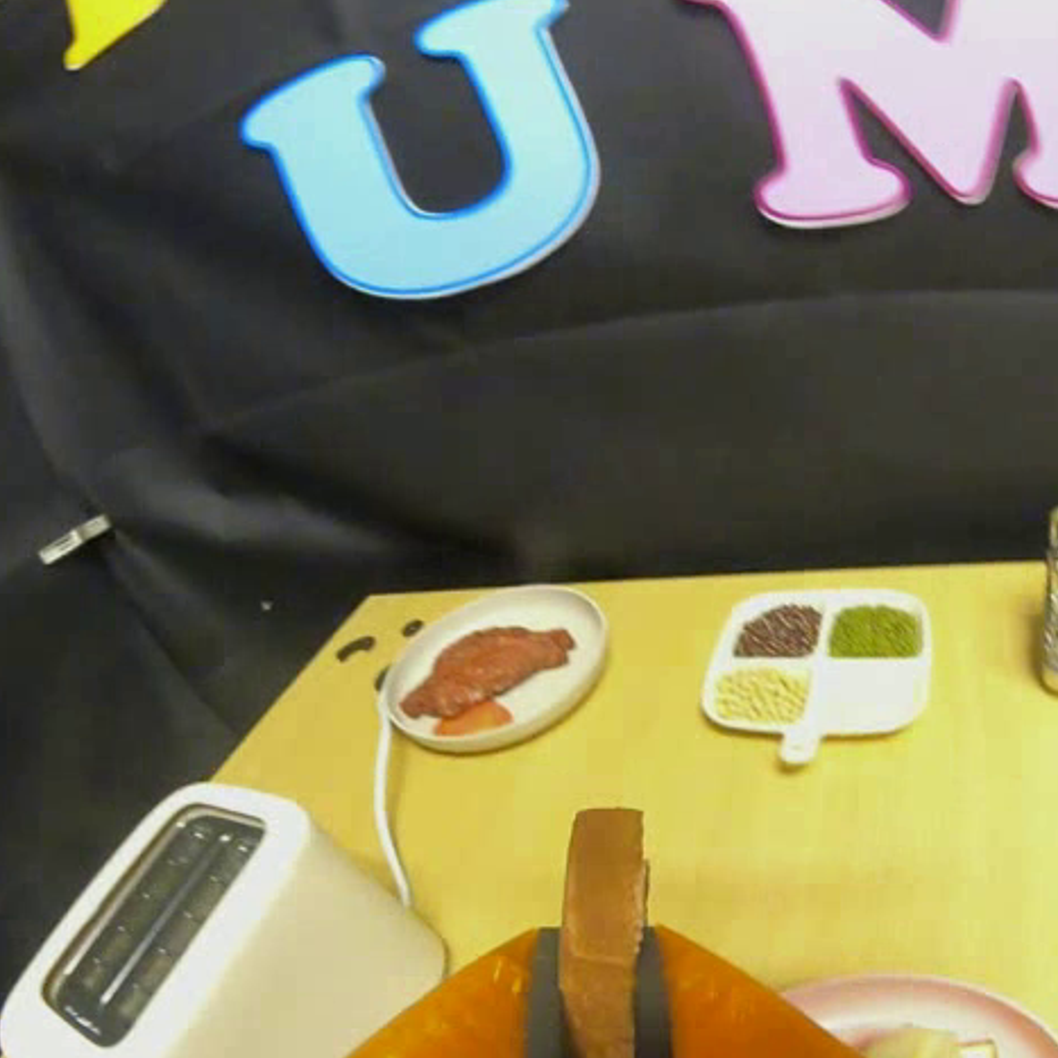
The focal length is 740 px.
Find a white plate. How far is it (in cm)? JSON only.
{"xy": [531, 608], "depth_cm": 72.4}
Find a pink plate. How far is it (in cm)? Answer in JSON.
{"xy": [864, 1004], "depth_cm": 29.5}
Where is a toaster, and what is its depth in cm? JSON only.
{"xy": [229, 959], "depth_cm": 24.8}
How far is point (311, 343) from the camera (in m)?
0.68
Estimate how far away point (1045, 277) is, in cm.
46.1
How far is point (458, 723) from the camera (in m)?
0.61
